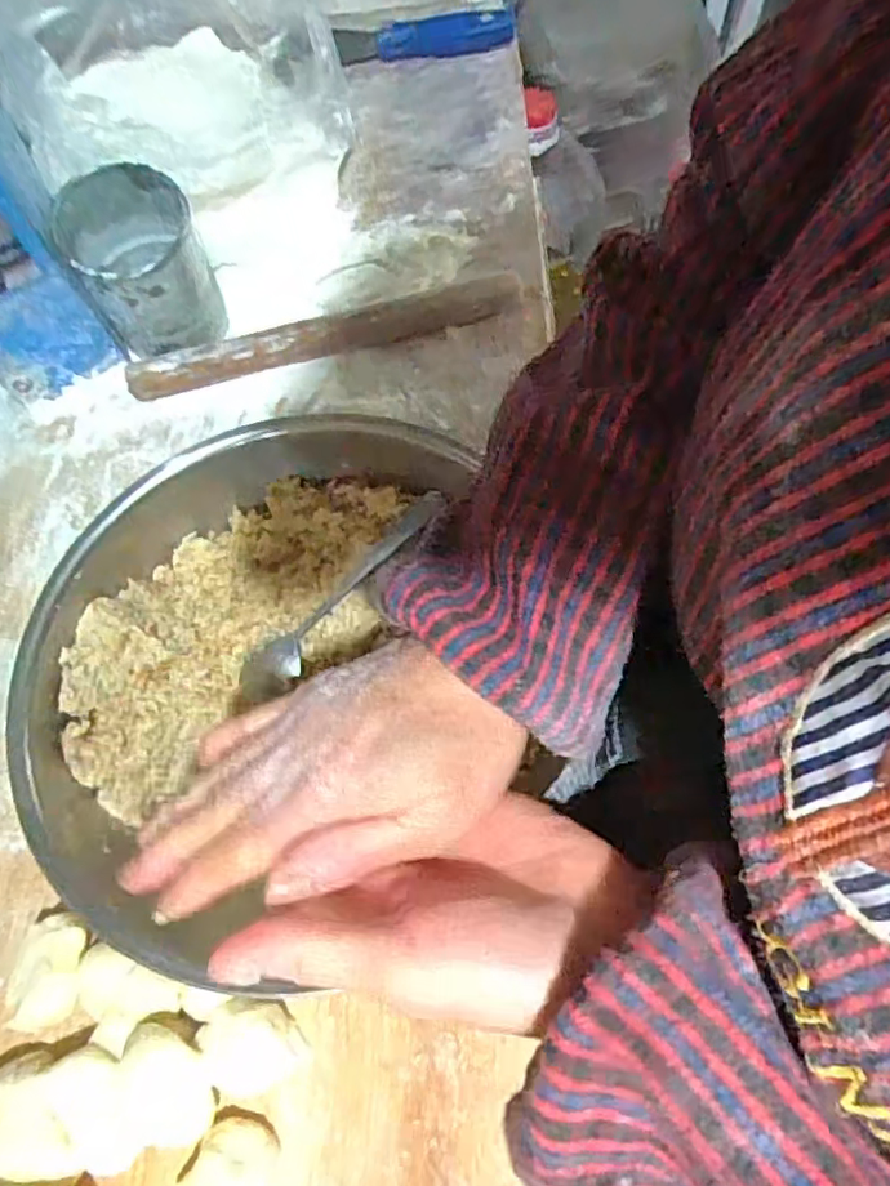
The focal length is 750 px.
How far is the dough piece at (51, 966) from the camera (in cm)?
39.4
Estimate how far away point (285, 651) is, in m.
0.409
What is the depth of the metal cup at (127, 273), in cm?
51.5
